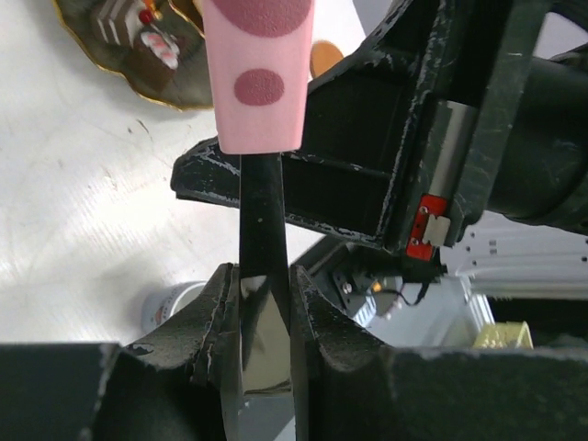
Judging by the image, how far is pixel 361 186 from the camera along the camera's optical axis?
146 millimetres

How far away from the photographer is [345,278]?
60.0cm

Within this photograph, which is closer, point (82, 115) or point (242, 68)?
point (242, 68)

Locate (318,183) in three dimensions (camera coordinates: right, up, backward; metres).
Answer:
(0.009, 0.014, -0.147)

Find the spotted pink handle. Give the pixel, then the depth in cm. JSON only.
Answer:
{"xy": [258, 73], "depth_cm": 8.8}

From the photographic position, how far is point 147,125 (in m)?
0.415

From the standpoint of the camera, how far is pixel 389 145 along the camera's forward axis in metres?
0.145

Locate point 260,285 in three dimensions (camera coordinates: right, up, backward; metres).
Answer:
(-0.010, -0.020, -0.122)

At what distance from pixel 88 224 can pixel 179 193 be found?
26.0 centimetres

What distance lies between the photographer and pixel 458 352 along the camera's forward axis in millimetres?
34

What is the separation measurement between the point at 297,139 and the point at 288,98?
1.2cm

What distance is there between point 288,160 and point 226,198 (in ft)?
0.090

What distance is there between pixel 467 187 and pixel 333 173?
0.148 ft

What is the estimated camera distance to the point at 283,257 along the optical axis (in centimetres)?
12.5

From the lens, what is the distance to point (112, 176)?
0.383 meters

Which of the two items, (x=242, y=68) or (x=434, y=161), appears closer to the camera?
(x=242, y=68)

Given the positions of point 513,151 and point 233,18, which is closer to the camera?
point 233,18

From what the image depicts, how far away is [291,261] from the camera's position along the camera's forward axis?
1.767 ft
